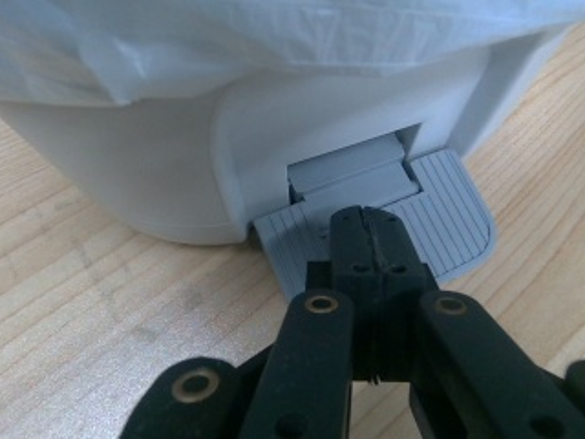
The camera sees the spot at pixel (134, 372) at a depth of 0.11 meters.
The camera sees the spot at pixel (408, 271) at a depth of 0.08 meters.
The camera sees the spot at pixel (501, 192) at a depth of 0.13 meters.
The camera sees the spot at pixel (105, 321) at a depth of 0.12 meters.
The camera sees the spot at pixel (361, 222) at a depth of 0.09 meters.
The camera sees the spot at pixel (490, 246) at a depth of 0.11 meters.
